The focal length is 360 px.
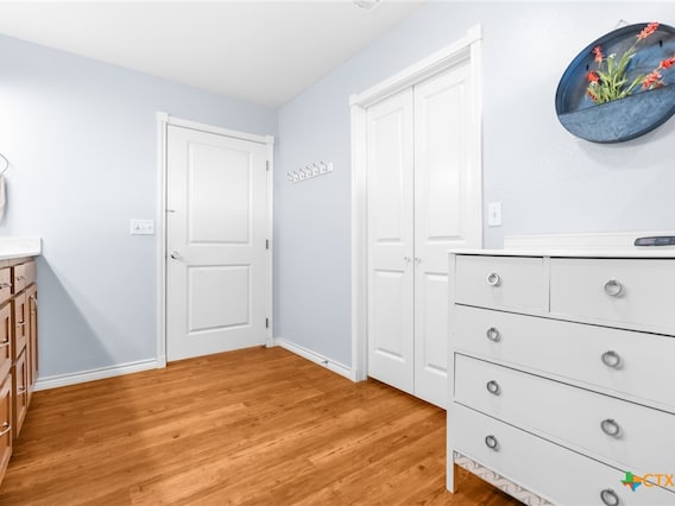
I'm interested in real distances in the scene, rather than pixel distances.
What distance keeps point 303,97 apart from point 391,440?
9.30 feet

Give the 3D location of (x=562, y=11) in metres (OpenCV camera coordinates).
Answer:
(0.96, -1.03, 1.49)

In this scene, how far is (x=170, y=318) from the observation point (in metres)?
3.04

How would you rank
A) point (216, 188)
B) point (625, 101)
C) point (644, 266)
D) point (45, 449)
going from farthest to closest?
point (216, 188) > point (45, 449) > point (625, 101) > point (644, 266)

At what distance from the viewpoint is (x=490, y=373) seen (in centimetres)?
130

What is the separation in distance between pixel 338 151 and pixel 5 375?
2.31 m

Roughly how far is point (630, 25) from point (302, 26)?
1.79m

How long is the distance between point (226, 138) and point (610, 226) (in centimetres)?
303

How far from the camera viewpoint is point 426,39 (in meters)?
2.10

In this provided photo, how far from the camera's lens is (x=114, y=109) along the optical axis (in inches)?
109

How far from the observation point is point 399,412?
2100 millimetres

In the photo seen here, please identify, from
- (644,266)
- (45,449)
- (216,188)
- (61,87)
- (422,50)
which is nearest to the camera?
(644,266)

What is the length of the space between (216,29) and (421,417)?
276 cm

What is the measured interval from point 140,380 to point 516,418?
2.57 m

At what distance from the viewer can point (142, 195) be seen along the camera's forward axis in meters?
2.90

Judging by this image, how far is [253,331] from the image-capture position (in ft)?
11.5

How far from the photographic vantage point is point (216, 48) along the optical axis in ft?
8.42

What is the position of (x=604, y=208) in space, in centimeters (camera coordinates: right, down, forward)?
(104, -17, 137)

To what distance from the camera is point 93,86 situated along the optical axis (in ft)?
8.86

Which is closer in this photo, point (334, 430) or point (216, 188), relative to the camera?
point (334, 430)

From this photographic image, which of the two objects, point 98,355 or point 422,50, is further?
point 98,355

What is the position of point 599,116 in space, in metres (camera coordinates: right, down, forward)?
(1.01, -0.52, 1.36)
